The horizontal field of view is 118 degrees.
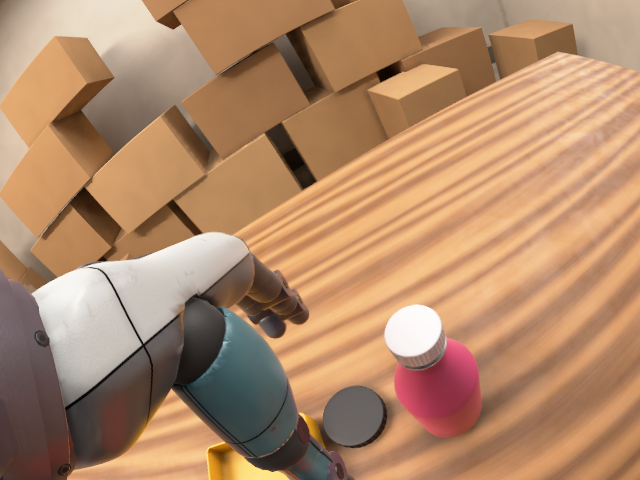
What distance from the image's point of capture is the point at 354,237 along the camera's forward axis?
0.48 metres

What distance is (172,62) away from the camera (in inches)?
74.78

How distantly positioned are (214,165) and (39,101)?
1.24m

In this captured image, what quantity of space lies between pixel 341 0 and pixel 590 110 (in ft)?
5.67

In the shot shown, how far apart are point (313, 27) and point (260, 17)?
0.30 meters

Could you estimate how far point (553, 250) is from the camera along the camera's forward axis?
0.969 ft

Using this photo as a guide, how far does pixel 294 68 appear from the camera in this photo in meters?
2.19

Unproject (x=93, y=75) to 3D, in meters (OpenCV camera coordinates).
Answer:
(-1.364, -0.990, 1.338)

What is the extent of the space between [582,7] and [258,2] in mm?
2495

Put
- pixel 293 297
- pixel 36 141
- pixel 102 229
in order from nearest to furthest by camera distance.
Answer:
1. pixel 293 297
2. pixel 36 141
3. pixel 102 229

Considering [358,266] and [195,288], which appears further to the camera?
[358,266]

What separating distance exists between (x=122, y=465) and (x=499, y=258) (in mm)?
650

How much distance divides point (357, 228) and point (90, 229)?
79.32 inches

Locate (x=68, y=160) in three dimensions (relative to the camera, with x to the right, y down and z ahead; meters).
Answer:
(-1.503, -0.475, 1.391)

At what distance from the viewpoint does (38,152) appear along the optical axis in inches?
50.67

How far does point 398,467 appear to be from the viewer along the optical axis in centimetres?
22.7

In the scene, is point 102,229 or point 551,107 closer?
point 551,107

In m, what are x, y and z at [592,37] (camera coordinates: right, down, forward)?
(2.227, -1.655, 1.443)

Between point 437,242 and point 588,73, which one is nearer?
point 437,242

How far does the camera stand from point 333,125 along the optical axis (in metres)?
1.82

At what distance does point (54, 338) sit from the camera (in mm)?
48

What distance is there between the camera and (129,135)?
209.1cm

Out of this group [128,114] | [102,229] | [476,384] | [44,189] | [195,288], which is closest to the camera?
[195,288]
